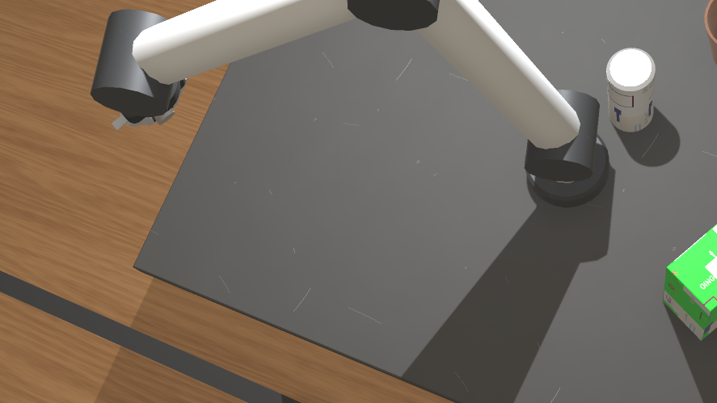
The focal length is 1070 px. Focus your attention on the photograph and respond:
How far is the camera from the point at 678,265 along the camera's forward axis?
3.576 ft

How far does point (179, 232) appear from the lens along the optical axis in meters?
1.417

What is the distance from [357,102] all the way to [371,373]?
35.81 inches

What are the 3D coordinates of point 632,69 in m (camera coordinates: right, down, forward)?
(0.305, -0.147, 1.194)

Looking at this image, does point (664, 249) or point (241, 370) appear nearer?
point (664, 249)

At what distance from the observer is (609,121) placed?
1323 mm

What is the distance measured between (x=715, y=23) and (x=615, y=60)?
0.568ft

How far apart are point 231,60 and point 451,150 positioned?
439 mm

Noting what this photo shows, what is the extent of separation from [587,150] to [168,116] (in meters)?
0.516

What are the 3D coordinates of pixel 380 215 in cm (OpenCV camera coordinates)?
(2.8, 1.7, 135.7)

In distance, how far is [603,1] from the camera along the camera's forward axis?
1373mm

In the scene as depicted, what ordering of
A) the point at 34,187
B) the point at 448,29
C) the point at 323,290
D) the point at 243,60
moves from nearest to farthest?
1. the point at 448,29
2. the point at 323,290
3. the point at 243,60
4. the point at 34,187

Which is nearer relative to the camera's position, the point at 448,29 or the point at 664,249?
the point at 448,29

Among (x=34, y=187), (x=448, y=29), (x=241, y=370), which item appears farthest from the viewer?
(x=34, y=187)

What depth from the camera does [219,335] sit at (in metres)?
2.288

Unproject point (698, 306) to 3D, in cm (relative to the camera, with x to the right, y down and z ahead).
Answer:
(34.8, 10.8, 110.1)

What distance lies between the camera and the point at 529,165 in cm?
119.9

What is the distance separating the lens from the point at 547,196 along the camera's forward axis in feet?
4.200

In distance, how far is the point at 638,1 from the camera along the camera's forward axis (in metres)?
1.361

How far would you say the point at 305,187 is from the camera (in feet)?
4.572

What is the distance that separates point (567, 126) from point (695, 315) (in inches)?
9.55

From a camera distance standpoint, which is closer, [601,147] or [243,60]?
[601,147]

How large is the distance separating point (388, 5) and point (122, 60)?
0.297 metres
